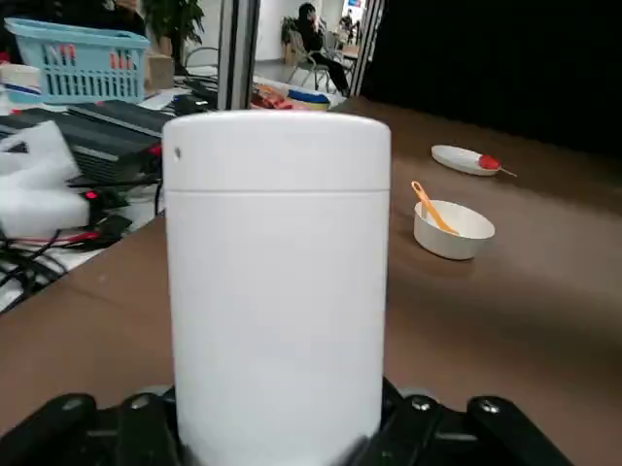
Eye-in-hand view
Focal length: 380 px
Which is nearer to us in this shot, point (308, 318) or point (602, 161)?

point (308, 318)

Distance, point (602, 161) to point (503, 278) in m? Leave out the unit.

1.230

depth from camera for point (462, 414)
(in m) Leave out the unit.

0.103

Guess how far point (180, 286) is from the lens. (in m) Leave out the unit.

0.087

